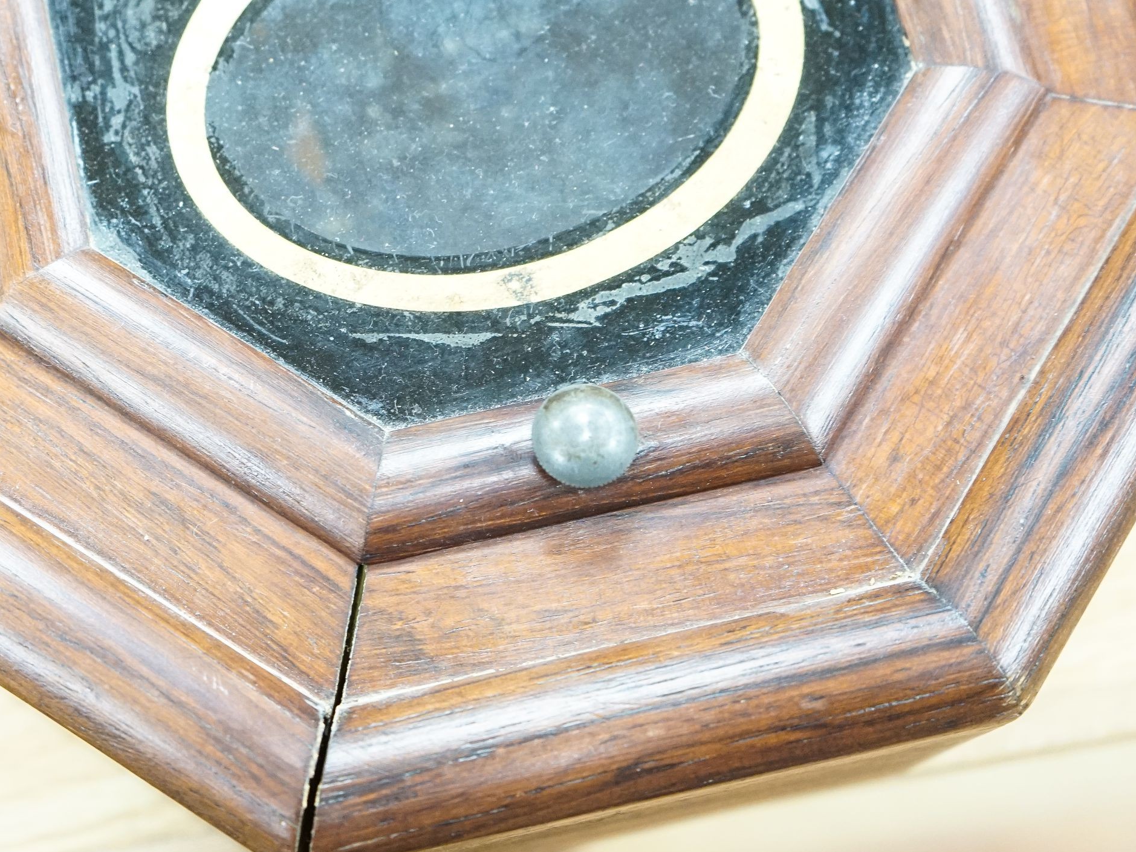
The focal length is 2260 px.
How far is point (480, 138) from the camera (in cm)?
30.1
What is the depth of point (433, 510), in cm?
28.1
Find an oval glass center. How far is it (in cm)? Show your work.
Position in the image: (484, 78)
Edges: (212, 138), (751, 13)
Apparent size = √((751 − 212)² + (138 − 13)²) = 553 px
Physical size ≈ 7.4 cm
Distance = focal length × physical size ÷ apparent size = 2260 × 7.4 ÷ 553 = 30.2 cm
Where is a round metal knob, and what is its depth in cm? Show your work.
Position in the image: (584, 436)
Edges: (531, 426), (636, 445)
Apparent size = √((636 − 531)² + (445 − 426)²) = 107 px
Physical size ≈ 1.3 cm
Distance = focal length × physical size ÷ apparent size = 2260 × 1.3 ÷ 107 = 27.5 cm
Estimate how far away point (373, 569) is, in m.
0.281
